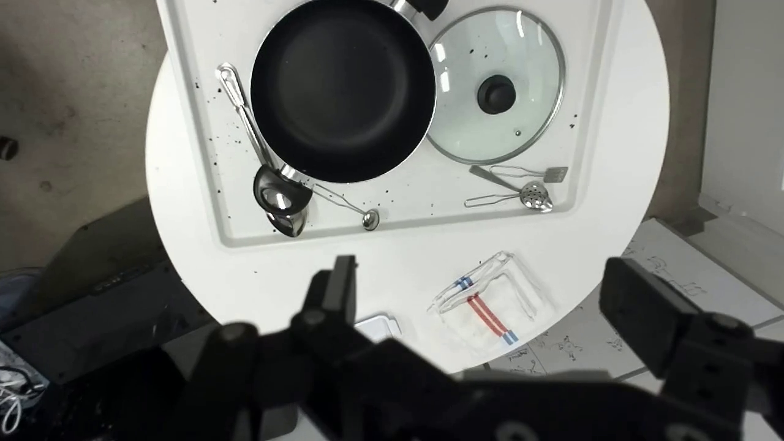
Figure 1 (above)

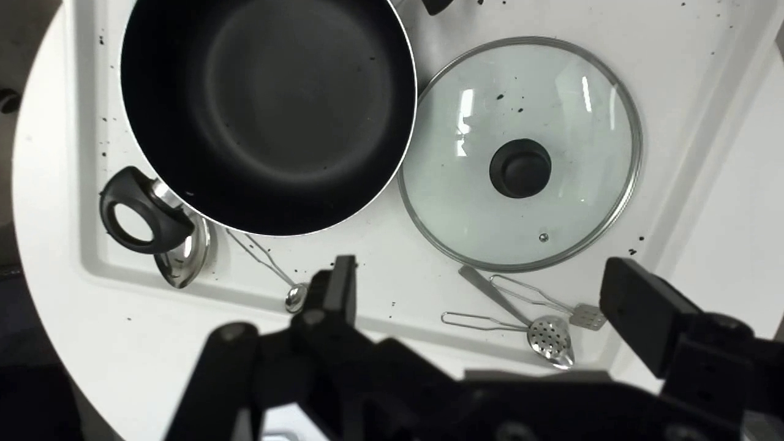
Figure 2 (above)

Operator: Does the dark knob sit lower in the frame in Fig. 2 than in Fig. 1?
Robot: Yes.
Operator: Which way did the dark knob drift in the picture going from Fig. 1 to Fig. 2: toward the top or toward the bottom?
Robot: Toward the bottom.
